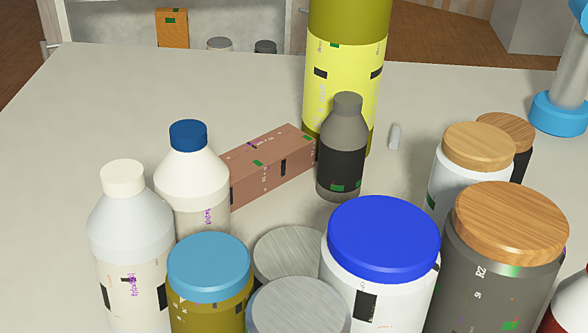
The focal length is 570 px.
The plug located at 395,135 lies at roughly 715 mm from the camera.
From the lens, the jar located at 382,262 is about 367 mm away.
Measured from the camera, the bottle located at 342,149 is 584 mm away.
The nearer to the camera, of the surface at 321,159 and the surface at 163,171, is the surface at 163,171.
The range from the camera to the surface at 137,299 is 439 mm.
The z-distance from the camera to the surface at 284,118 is 763 mm.
